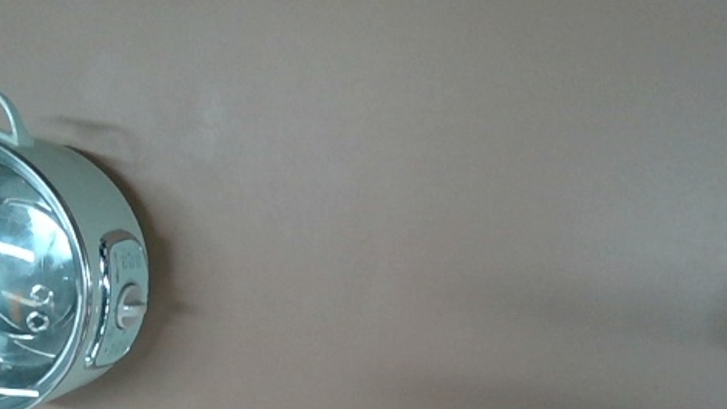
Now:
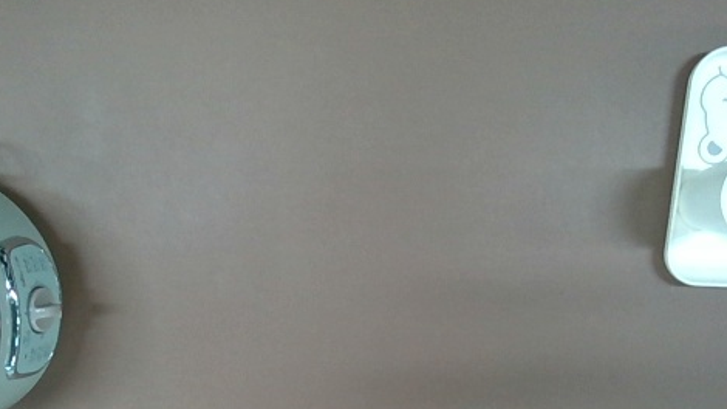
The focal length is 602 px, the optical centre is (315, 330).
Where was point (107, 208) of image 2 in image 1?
[208, 210]
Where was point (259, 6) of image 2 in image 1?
[402, 34]
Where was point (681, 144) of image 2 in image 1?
out of view
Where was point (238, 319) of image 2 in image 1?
[316, 346]
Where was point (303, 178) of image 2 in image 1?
[412, 218]
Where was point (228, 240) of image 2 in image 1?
[322, 266]
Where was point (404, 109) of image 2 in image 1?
[532, 167]
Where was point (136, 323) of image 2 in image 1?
[215, 328]
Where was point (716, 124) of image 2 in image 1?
out of view
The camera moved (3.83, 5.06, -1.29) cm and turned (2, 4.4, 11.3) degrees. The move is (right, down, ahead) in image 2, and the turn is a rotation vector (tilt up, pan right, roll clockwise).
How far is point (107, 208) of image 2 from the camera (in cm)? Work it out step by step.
In image 1: (208, 210)
Lens distortion: small
Corrected for the turn = (208, 210) rotated by (-2, -4.4, -11.3) degrees = (141, 258)
Disparity in y = 258 - 208 = 50 px
Pixels from centre = 258 - 330 = -72 px
Depth = (focal length * move down - pixels from centre * move ahead) / disparity = (602 * 5.06 - (-72) * (-1.29)) / 50 = (3046.12 - 92.88) / 50 = 2953.24 / 50 = 59.1 cm
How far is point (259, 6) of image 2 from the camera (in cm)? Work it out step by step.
In image 1: (402, 34)
Lens distortion: small
Corrected for the turn = (402, 34) rotated by (-2, -4.4, -11.3) degrees = (298, 54)
Disparity in y = 54 - 6 = 48 px
Pixels from centre = 54 - 330 = -276 px
Depth = (focal length * move down - pixels from centre * move ahead) / disparity = (602 * 5.06 - (-276) * (-1.29)) / 48 = (3046.12 - 356.04) / 48 = 2690.08 / 48 = 56.0 cm
